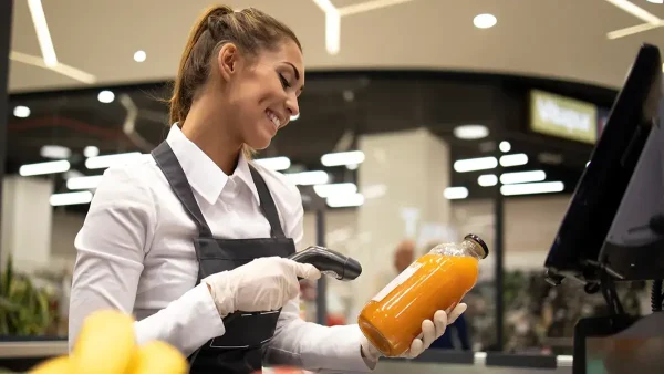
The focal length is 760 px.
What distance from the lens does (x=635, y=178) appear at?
99 centimetres

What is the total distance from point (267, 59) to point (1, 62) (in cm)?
119

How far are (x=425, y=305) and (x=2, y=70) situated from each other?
1.63m

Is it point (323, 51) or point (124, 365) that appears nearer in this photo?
point (124, 365)

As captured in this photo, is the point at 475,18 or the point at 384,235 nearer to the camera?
the point at 475,18

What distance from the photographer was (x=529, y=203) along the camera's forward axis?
289 inches

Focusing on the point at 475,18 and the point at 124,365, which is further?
the point at 475,18

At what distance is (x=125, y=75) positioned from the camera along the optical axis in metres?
6.98

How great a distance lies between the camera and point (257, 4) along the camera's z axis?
17.7 feet

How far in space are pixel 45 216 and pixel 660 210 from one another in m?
7.49

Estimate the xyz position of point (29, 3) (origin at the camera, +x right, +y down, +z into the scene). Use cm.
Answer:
(-210, -127, 530)

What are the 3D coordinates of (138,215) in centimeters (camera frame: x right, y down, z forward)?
(-31, 5, 124)

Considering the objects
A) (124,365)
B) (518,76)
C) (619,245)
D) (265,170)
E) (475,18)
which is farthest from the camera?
(518,76)

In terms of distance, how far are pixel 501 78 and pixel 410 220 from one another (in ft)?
5.16

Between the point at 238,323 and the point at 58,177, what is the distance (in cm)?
701

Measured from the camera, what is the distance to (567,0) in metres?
5.34

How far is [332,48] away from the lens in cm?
639

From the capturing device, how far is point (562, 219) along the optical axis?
1052mm

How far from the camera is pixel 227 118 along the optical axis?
1.41m

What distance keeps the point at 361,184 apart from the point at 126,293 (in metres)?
6.21

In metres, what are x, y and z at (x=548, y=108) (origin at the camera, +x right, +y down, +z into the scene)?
(2.07, -0.75, 7.30)

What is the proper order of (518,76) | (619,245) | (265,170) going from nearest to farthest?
(619,245) → (265,170) → (518,76)

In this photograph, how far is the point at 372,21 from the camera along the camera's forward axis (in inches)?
225
